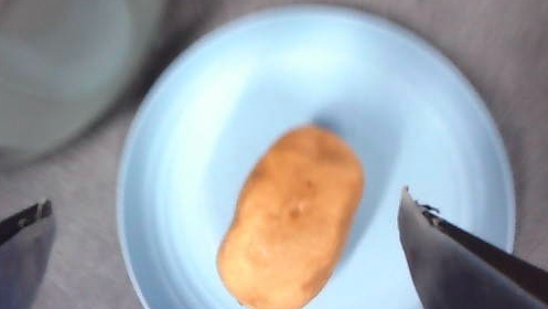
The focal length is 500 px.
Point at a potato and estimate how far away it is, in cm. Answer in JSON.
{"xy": [293, 220], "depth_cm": 22.8}
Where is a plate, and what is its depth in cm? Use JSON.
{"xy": [201, 131], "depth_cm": 29.1}
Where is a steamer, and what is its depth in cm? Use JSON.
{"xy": [90, 20], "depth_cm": 22.6}
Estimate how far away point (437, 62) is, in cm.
25.5
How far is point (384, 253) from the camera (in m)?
0.27
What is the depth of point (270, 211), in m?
0.23
